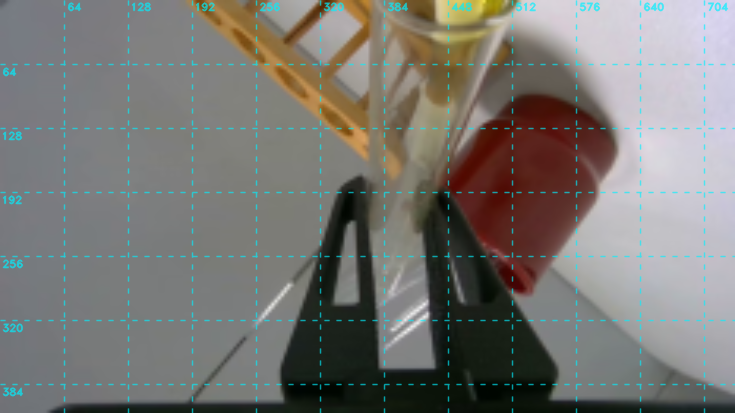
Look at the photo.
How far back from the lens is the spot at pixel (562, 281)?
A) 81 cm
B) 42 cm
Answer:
B
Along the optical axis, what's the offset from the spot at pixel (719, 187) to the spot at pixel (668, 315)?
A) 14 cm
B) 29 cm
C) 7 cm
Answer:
A
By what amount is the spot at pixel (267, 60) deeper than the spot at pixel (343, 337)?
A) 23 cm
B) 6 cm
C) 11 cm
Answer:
C
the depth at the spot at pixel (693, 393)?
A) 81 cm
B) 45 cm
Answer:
B
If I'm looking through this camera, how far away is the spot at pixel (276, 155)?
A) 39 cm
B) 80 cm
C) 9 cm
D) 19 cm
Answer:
A
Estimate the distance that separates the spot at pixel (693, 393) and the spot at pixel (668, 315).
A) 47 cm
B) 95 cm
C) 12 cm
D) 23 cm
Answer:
D
